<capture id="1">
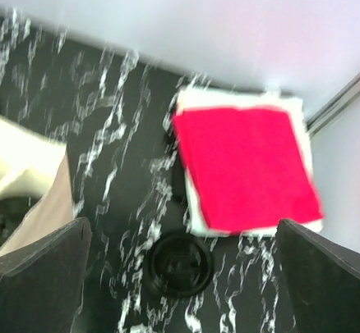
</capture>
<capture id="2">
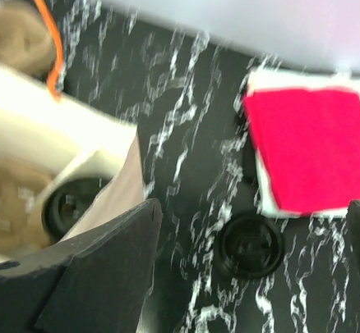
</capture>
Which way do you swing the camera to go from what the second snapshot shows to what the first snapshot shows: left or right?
Right
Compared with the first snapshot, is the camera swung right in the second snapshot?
No
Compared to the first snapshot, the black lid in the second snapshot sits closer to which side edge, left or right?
Right
